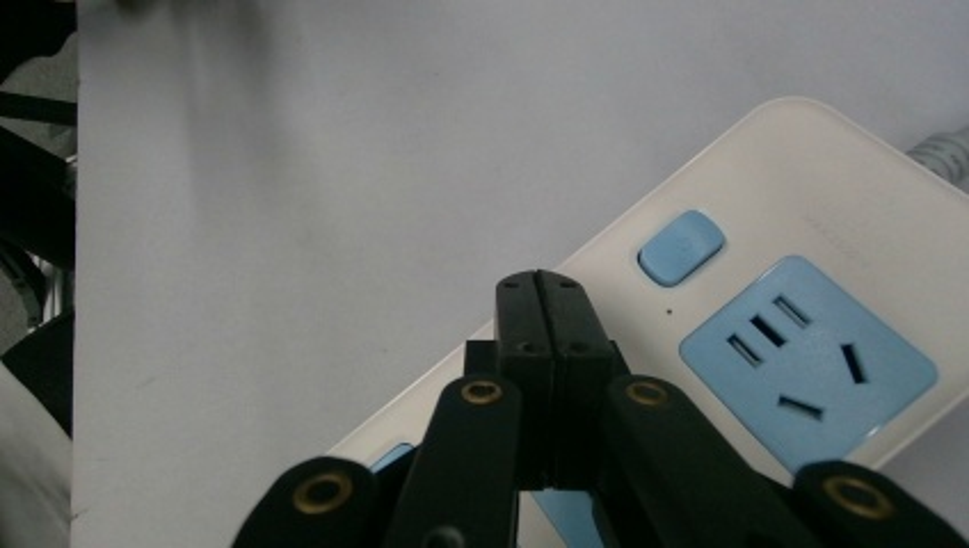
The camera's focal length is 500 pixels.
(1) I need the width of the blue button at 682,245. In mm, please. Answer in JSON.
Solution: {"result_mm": 12}
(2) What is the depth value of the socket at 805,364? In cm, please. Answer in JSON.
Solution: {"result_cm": 9.8}
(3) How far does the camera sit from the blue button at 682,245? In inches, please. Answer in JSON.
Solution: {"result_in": 4.4}
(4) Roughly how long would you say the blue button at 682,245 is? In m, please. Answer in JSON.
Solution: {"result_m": 0.019}
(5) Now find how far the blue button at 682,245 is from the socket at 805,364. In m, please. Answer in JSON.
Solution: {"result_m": 0.034}
